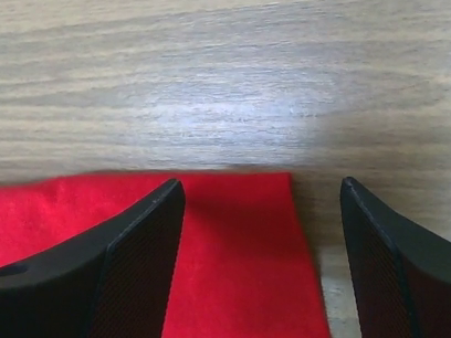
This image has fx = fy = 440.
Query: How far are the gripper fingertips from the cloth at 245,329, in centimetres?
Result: Looks like 6.0cm.
